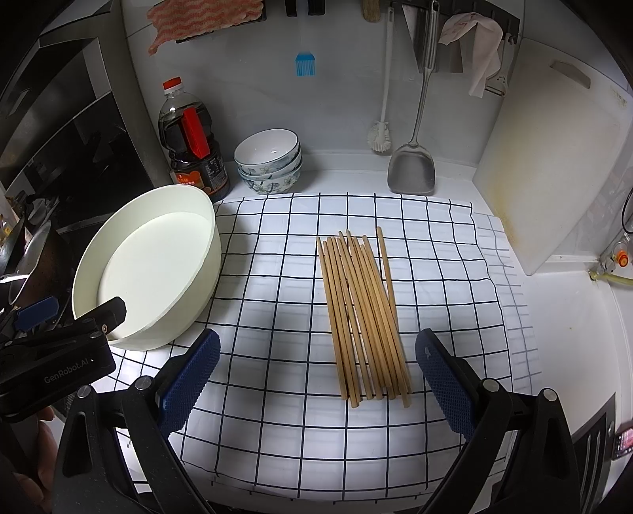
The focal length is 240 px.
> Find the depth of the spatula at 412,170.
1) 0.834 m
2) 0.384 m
2)
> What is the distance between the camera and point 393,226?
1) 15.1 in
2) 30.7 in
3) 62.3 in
1)
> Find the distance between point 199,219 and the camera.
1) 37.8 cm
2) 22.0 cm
1)
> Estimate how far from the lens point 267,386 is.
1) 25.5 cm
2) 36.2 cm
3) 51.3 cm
1)
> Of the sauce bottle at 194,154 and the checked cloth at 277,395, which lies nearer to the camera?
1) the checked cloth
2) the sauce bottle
1)
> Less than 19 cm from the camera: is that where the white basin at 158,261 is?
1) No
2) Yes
1)
